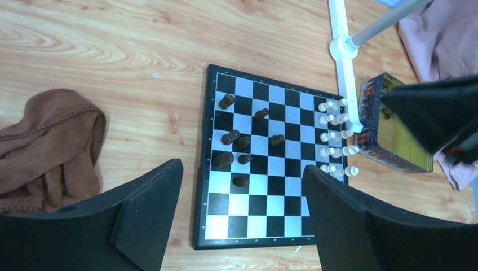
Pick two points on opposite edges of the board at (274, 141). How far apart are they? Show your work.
Physical span ≈ 27.8 cm
Endpoints: (265, 246), (280, 81)
Span in the image = √((280 − 265)² + (246 − 81)²) = 166 px
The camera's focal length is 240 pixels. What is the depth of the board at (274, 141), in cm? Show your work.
Depth = focal length × physical span ÷ span in the image = 240 × 27.8 ÷ 166 = 40.2 cm
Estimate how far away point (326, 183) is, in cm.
10.9
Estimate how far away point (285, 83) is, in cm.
44.5
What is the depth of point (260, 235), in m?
0.370
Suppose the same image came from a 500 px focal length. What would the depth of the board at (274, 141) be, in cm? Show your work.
Depth = focal length × physical span ÷ span in the image = 500 × 27.8 ÷ 166 = 83.7 cm
